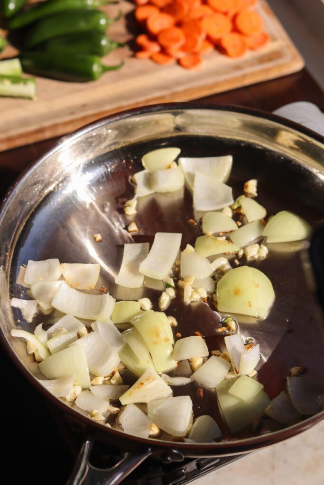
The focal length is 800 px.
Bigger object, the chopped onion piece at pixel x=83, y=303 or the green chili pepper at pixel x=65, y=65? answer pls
the green chili pepper
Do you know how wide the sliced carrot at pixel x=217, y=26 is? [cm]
approx. 2.3 cm
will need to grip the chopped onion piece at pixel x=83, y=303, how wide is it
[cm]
approx. 1.7 cm
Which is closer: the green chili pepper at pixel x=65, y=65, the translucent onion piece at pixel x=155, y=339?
the translucent onion piece
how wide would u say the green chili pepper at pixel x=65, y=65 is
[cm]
approx. 2.4 cm
